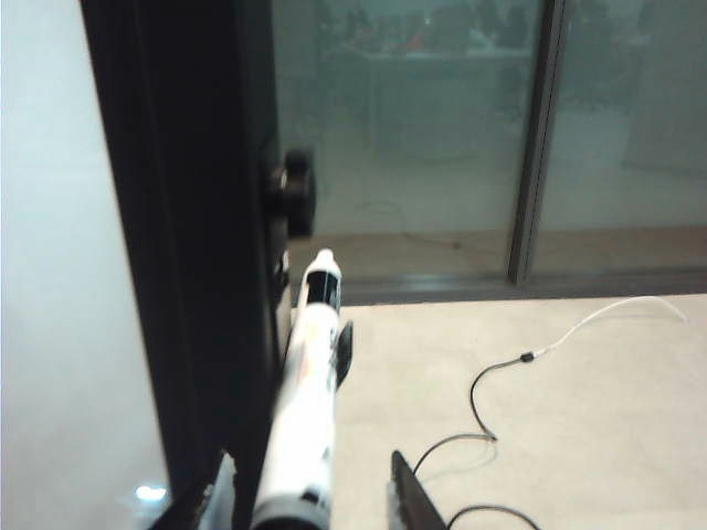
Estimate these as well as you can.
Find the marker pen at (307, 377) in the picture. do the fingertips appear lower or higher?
Lower.
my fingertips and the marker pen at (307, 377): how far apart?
Approx. 3.4 centimeters.
